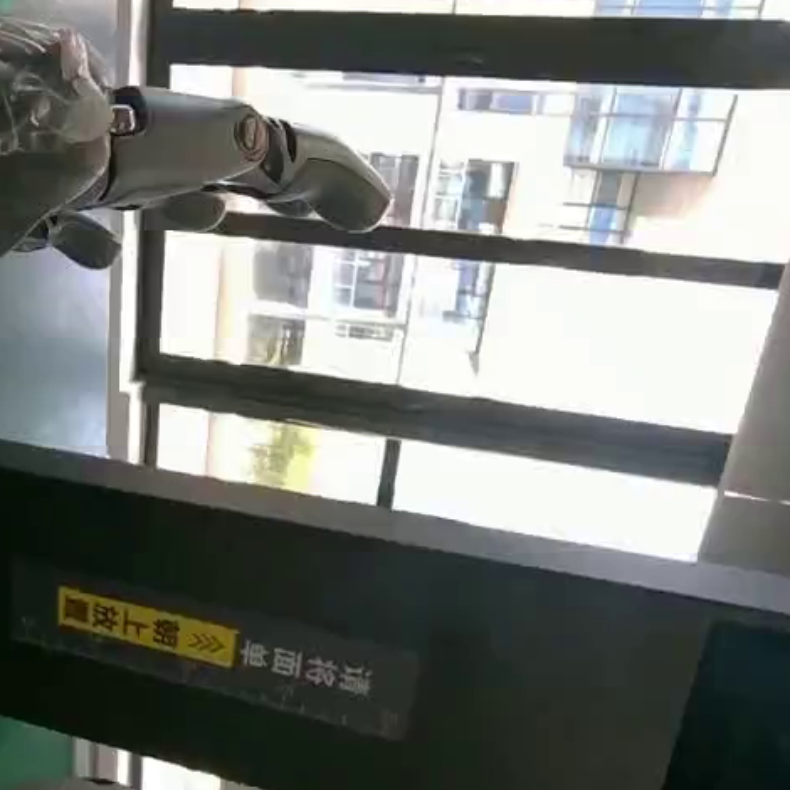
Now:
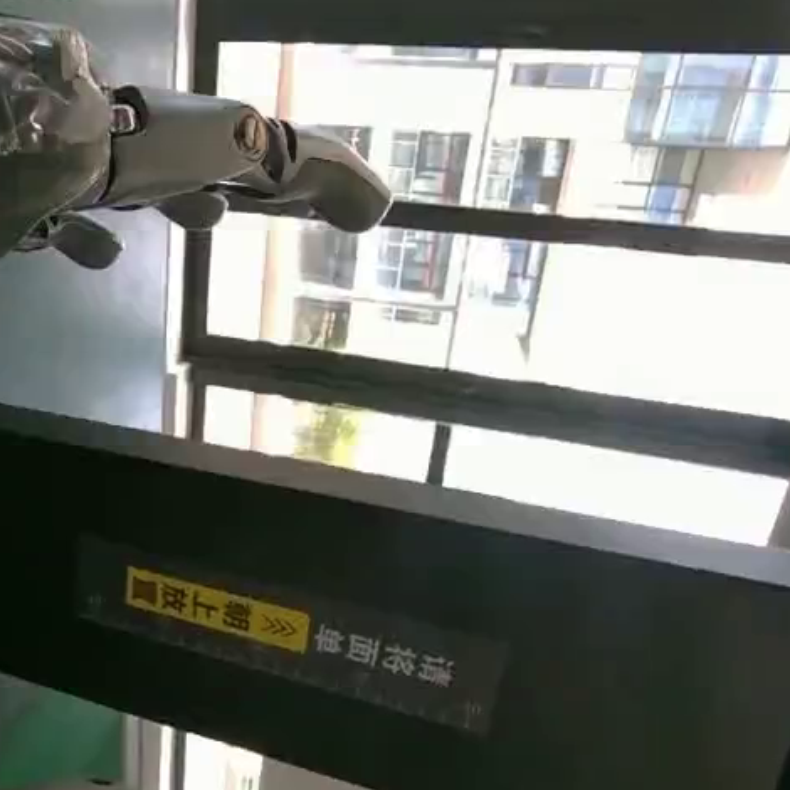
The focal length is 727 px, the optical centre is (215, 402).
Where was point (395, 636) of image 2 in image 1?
[317, 649]
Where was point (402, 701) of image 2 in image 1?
[324, 711]
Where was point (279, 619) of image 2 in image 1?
[207, 635]
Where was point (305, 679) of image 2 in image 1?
[231, 693]
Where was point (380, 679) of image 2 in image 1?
[303, 691]
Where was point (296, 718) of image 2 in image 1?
[226, 732]
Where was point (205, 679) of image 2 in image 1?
[138, 696]
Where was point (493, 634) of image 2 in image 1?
[408, 645]
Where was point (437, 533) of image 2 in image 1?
[362, 551]
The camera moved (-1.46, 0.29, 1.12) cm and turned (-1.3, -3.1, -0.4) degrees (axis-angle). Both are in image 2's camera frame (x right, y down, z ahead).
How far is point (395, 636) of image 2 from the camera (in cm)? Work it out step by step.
Match in image 1: (317, 649)
Lens distortion: small
With the camera's turn undone = (317, 649) rotated by (1.3, 3.1, 0.4) degrees = (355, 634)
Disparity in x = 355 - 395 = -40 px
Pixels from centre = 355 - 215 = 140 px
Depth = (focal length · move right - pixels from centre · move ahead) / disparity = (727 · (-1.46) - 140 · 1.12) / (-40) = (-1061.42 - 156.8) / (-40) = -1218.22 / (-40) = 30.5 cm
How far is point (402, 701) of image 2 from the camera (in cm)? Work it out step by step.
Match in image 1: (324, 711)
Lens distortion: small
With the camera's turn undone = (324, 711) rotated by (1.3, 3.1, 0.4) degrees = (361, 695)
Disparity in x = 361 - 402 = -41 px
Pixels from centre = 361 - 215 = 146 px
Depth = (focal length · move right - pixels from centre · move ahead) / disparity = (727 · (-1.46) - 146 · 1.12) / (-41) = (-1061.42 - 163.52) / (-41) = -1224.94 / (-41) = 29.9 cm
